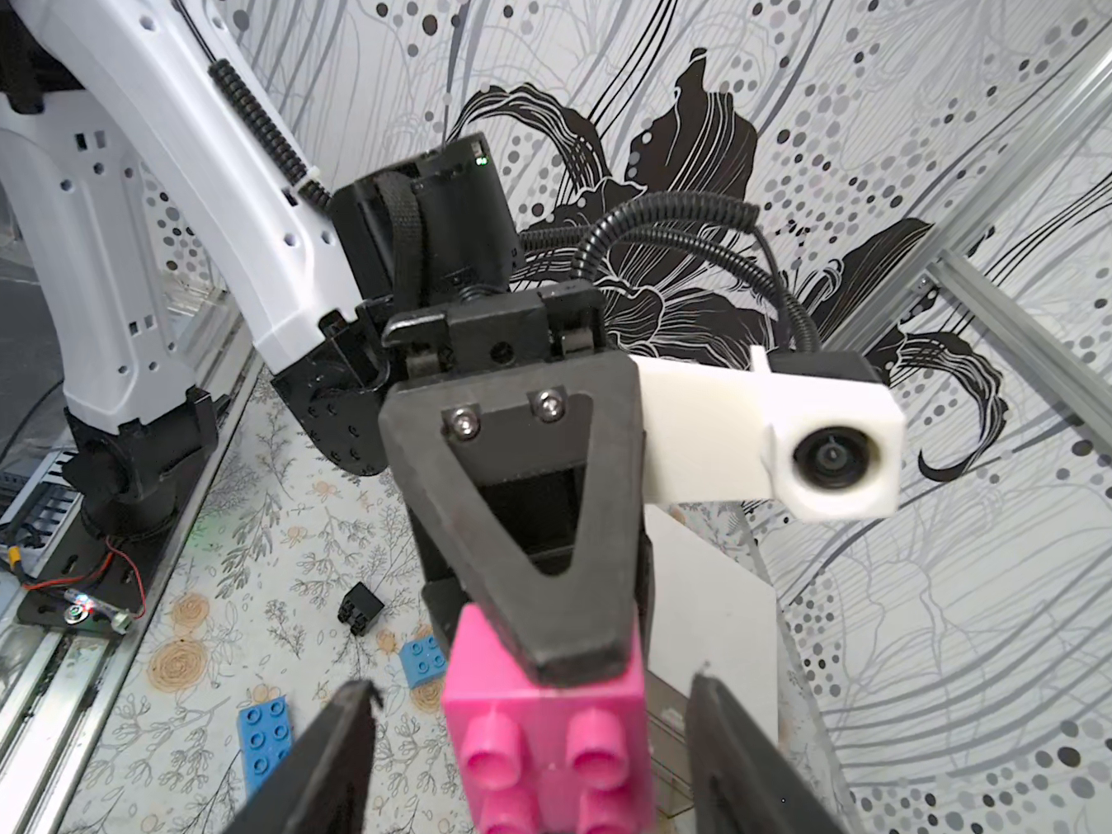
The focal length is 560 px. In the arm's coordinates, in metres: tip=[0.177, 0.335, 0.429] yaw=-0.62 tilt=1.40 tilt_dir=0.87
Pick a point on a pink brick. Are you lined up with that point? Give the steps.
Pink brick: pixel (553, 755)
Spot straight below the gripper: (534, 709)
Offset right in the picture ≈ 0.001 m
Offset up in the picture ≈ -0.008 m
Picture right, in the arm's axes = (cos(yaw), sin(yaw)) = (cos(-0.62), sin(-0.62)) = (0.814, -0.581)
Picture up, in the arm's axes = (-sin(yaw), cos(yaw)) = (0.581, 0.814)
Move = offset right × picture right + offset up × picture up = 0.001 × (0.814, -0.581) + (-0.008) × (0.581, 0.814) = (-0.004, -0.007) m
Goal = tip + move = (0.177, 0.335) + (-0.004, -0.007) = (0.173, 0.328) m
Length of the move = √((-0.004)² + (-0.007)²) = 0.008 m
Lined up (within 0.02 m)? 0.008 < 0.02, so yes
